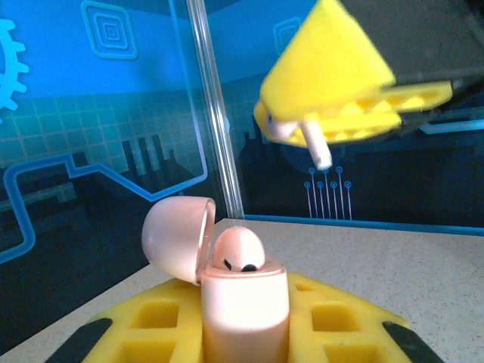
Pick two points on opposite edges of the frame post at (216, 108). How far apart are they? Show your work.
Physical span: about 5.4 cm
Edges: (207, 110), (224, 107)
Apparent span = sqrt((224 - 207)^2 + (110 - 107)^2) = 17 px
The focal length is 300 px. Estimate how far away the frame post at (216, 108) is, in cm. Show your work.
Distance = focal length * physical span / apparent span = 300 * 5.4 / 17 = 95.3 cm
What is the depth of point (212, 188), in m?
0.898
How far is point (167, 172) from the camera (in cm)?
76.5
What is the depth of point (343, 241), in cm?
63.9
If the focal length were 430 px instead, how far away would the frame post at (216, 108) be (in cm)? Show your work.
Distance = focal length * physical span / apparent span = 430 * 5.4 / 17 = 136.6 cm
